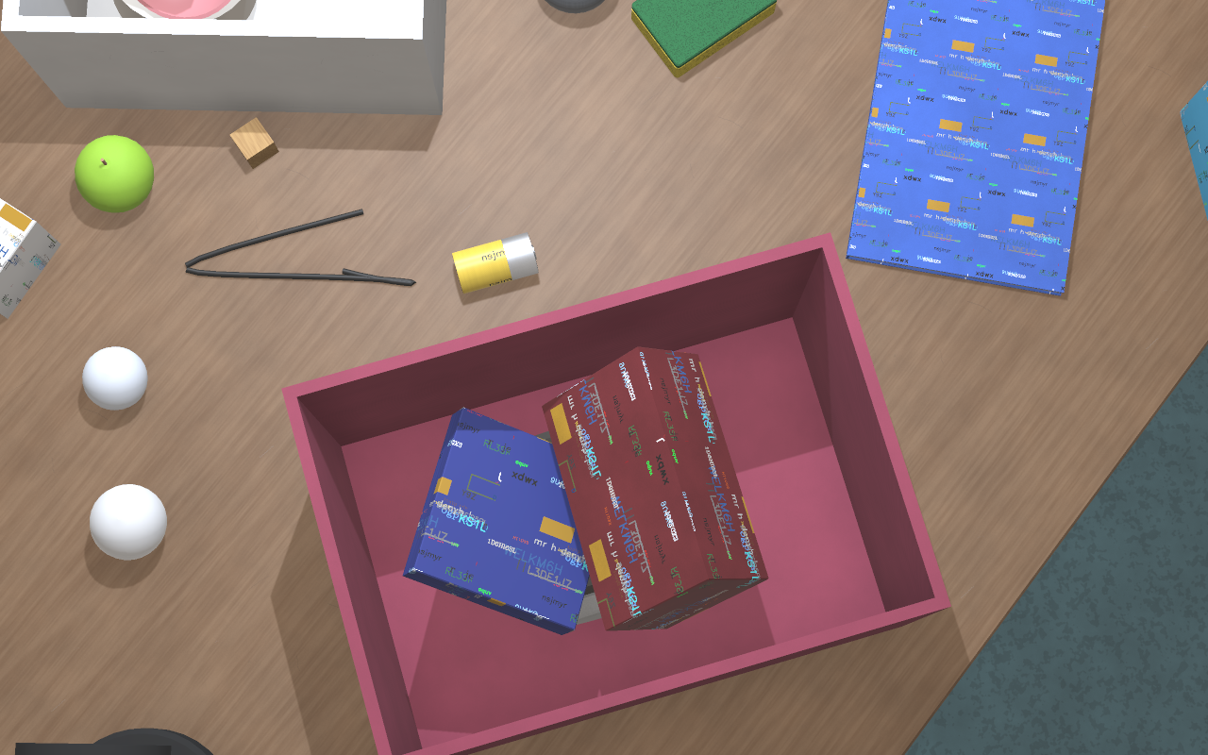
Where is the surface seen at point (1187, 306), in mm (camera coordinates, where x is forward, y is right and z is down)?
(1521, 456, -56)

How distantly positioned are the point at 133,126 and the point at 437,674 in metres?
0.498

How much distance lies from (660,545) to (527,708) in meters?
0.239

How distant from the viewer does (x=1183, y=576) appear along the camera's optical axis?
2.414 meters

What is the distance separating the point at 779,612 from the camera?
4.837 ft

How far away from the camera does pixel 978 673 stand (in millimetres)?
2392

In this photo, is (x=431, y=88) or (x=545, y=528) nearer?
(x=545, y=528)

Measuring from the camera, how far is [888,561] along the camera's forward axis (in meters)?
1.397

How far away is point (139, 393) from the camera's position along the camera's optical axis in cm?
148.0

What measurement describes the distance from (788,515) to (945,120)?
1.108 feet

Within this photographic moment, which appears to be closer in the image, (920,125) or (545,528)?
(545,528)

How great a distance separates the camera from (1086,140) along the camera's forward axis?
1.546m

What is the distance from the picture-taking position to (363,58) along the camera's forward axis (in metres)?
1.427

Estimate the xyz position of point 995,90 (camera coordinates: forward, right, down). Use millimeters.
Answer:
(1542, 310, -227)

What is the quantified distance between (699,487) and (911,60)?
1.469 feet

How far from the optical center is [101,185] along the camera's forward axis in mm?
1487
